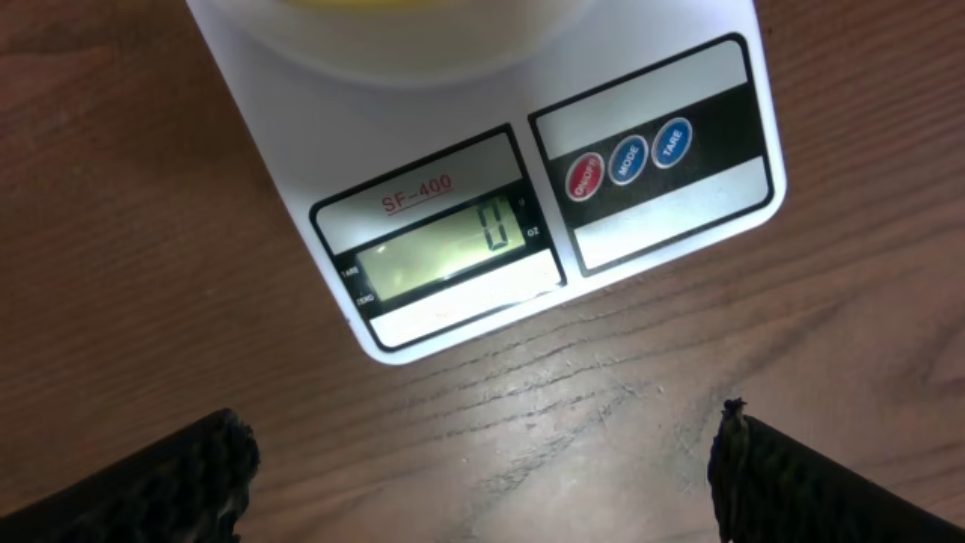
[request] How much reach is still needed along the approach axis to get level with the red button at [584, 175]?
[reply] roughly 8.0 cm
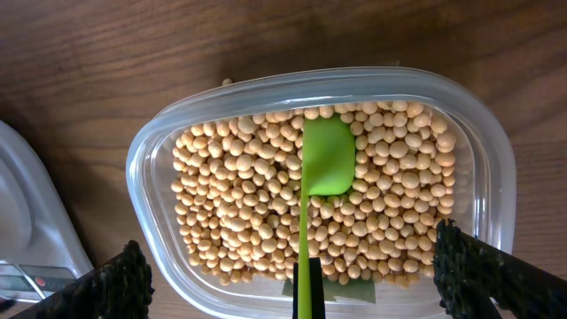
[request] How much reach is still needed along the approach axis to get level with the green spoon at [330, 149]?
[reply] roughly 4.8 cm
